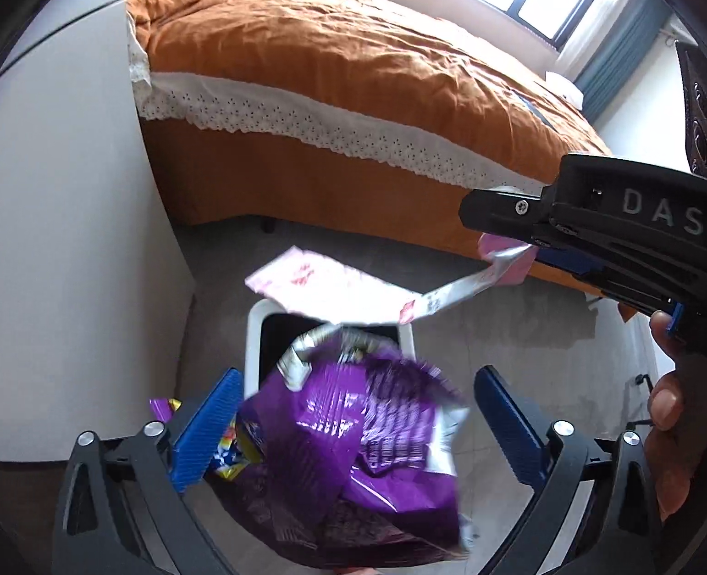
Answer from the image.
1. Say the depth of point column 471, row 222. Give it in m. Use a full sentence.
Point column 471, row 222 is at a depth of 0.109 m.
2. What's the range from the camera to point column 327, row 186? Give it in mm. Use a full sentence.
Point column 327, row 186 sits 485 mm from the camera.
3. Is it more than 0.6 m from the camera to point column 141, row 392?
no
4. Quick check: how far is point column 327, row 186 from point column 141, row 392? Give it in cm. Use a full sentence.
The vector from point column 327, row 186 to point column 141, row 392 has a length of 45.5 cm.
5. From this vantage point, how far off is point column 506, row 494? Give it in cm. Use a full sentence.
In camera coordinates, point column 506, row 494 has a depth of 54.1 cm.
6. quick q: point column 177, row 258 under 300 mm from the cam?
no
